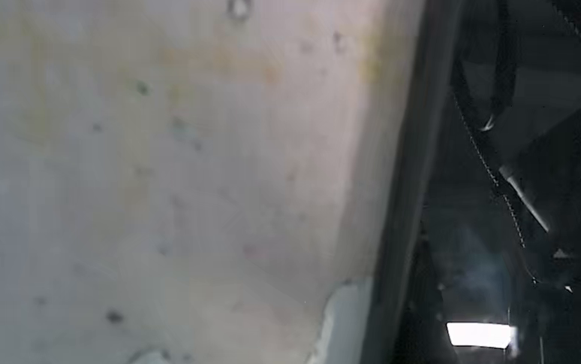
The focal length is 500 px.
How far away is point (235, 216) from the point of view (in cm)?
7.0

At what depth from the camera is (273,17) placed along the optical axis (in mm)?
63

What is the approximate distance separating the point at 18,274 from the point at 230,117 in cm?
3.0

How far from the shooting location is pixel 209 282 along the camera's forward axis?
0.236 ft

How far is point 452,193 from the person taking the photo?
74 millimetres

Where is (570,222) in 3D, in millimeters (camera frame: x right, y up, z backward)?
(46, -6, -75)

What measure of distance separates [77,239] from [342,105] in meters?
0.035

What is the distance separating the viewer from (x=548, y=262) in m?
0.076

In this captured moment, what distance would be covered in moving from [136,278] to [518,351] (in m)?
0.062

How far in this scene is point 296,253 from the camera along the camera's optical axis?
73 mm

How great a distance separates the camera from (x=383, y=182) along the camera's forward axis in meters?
0.071

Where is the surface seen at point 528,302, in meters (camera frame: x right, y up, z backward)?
(0.040, -0.019, -0.078)

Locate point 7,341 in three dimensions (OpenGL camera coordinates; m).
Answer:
(-0.033, -0.019, -0.070)

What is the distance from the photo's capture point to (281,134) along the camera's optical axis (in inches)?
2.65

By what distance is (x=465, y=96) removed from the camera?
0.071 metres

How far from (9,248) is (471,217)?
0.197 feet
